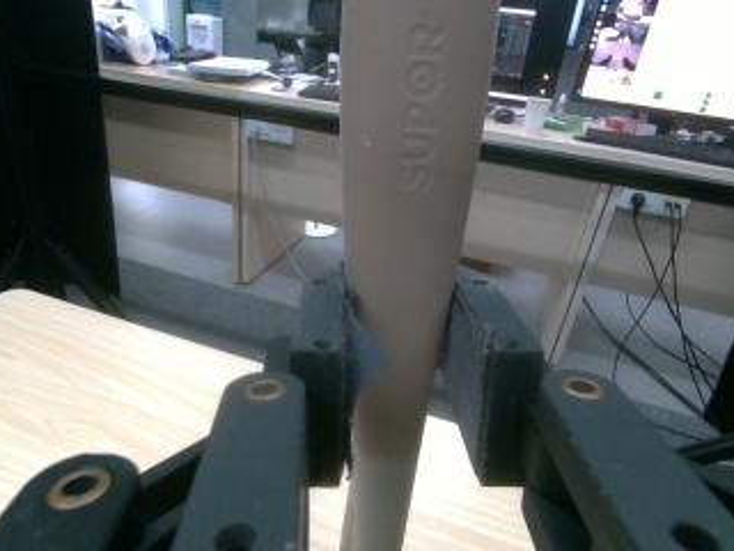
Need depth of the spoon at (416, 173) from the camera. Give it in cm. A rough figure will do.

8

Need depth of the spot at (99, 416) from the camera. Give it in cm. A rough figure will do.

46

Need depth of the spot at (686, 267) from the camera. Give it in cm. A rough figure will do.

129

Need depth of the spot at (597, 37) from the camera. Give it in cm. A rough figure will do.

130

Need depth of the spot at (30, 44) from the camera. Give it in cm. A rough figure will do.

113

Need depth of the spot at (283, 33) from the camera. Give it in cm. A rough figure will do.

324

